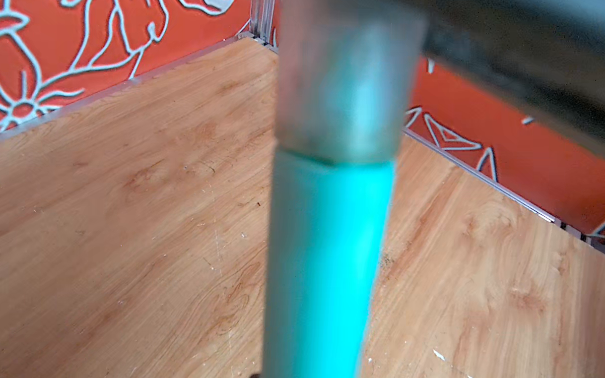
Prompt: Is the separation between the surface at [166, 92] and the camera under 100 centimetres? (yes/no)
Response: yes

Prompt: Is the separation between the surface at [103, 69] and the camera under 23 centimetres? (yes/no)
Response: no

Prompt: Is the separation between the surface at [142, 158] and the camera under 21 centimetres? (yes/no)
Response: no

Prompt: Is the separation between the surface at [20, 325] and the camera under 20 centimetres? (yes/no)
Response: no

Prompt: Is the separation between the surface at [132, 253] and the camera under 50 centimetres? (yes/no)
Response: yes

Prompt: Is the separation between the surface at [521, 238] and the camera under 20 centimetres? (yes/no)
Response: no

